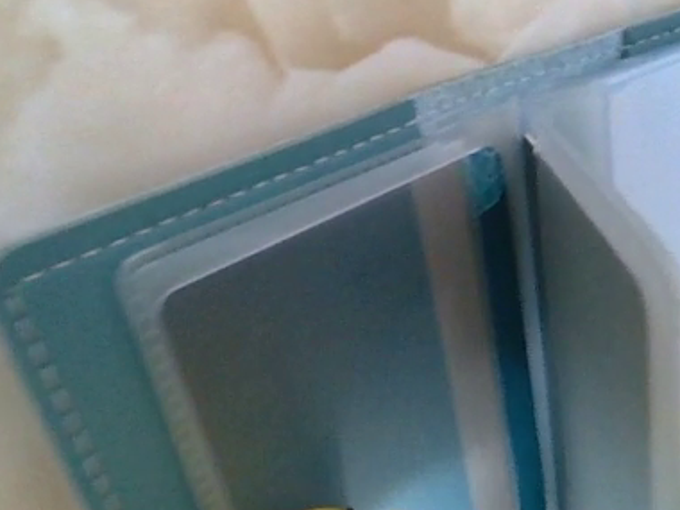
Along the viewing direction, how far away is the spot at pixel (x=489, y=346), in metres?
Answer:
I'd estimate 0.112 m.
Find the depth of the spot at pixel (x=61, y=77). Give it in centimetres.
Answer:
About 7.8 cm from the camera.
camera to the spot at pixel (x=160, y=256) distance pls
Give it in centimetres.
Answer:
It's 8.5 cm away.
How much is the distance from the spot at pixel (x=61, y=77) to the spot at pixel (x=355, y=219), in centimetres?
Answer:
Approximately 4.0 cm.
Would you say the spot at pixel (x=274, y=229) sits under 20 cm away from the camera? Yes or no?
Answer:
Yes
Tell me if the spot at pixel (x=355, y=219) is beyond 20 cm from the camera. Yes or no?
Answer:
No
